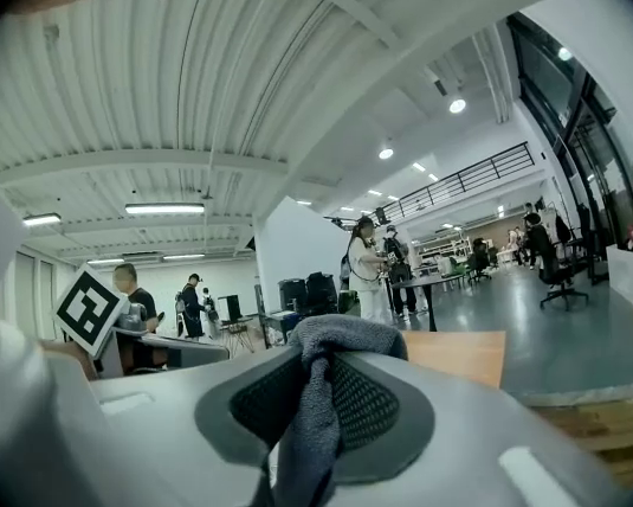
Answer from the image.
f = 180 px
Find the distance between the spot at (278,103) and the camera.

1429 millimeters

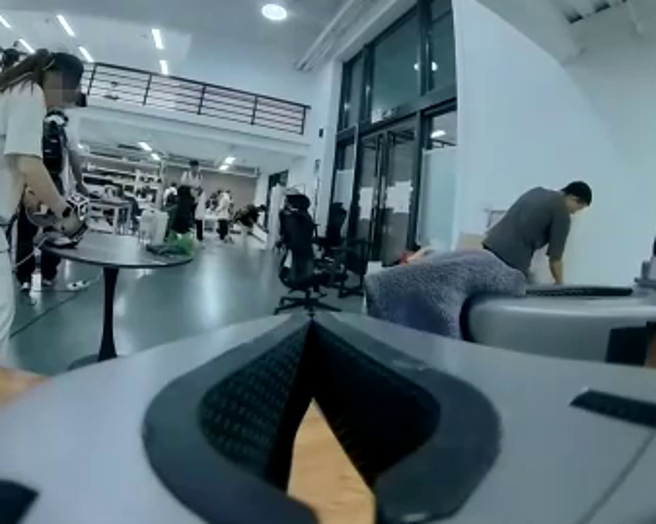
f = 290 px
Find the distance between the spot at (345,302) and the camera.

3480 millimeters

